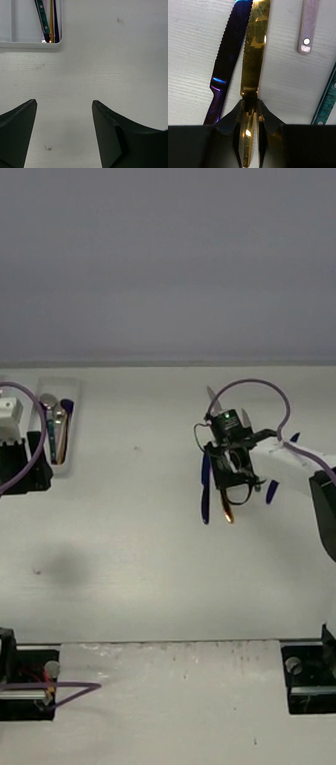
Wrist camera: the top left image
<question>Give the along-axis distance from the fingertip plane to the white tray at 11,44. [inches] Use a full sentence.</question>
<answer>The forward offset of the white tray at 11,44 from the gripper's fingertips along the approach axis is 6.4 inches.</answer>
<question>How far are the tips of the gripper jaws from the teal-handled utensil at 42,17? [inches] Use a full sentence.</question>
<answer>The separation between the fingertips and the teal-handled utensil at 42,17 measures 8.6 inches.</answer>
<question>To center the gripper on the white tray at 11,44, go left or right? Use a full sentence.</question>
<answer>Measured against the claw, the white tray at 11,44 lies left.</answer>
